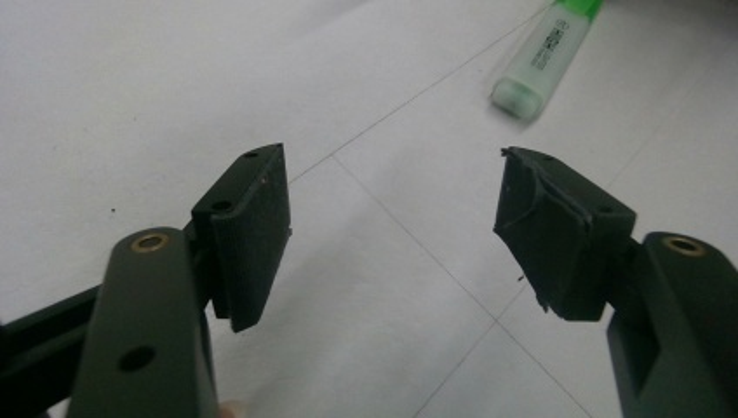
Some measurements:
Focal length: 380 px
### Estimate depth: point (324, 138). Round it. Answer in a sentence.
The picture puts point (324, 138) at a depth of 0.16 meters.

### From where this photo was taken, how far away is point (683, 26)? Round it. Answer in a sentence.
The distance between the lens and point (683, 26) is 0.24 meters.

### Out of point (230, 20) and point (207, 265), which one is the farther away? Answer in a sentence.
Ranking point (230, 20) and point (207, 265) by depth, the farther comes out as point (230, 20).

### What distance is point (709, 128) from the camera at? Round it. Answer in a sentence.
From the look of it, point (709, 128) is 0.20 meters from the camera.

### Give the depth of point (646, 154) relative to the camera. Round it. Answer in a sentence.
Point (646, 154) has a depth from the camera of 0.18 meters.

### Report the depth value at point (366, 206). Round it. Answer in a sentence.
The depth of point (366, 206) is 0.15 meters.

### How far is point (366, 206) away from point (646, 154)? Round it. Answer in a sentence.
The straight-line distance between point (366, 206) and point (646, 154) is 0.14 meters.

